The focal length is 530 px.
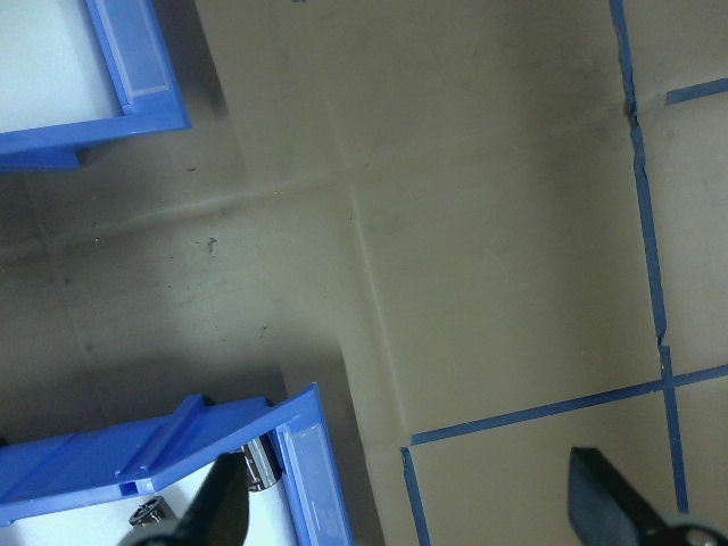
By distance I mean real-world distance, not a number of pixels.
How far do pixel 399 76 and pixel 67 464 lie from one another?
1.264 ft

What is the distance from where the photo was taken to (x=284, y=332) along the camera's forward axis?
44.7 centimetres

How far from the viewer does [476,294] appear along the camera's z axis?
44.3 cm

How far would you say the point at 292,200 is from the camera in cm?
42.7

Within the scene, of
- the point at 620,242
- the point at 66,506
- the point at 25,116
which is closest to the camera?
the point at 66,506

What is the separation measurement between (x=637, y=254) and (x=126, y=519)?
489 mm

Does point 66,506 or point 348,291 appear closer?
point 66,506

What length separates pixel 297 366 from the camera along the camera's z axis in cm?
45.2

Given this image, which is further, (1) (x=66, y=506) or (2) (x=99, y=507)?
(2) (x=99, y=507)

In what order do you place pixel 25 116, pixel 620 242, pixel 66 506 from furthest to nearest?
pixel 620 242
pixel 25 116
pixel 66 506

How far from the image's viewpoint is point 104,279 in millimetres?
436

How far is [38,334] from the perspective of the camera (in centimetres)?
44.4

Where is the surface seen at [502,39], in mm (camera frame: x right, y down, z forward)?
(104, -181, 407)

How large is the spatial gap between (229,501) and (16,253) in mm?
402

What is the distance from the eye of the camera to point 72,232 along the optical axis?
0.429 metres

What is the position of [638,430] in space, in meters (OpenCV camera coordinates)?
(0.241, 0.141, 0.468)

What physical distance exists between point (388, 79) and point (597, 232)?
8.35 inches

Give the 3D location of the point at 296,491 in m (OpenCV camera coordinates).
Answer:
(-0.057, 0.172, 0.411)

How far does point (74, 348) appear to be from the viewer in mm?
447

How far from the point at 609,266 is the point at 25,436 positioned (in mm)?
525

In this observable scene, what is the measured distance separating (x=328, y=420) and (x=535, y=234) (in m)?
0.238

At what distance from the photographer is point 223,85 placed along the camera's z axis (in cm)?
41.0

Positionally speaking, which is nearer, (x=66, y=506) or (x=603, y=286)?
(x=66, y=506)
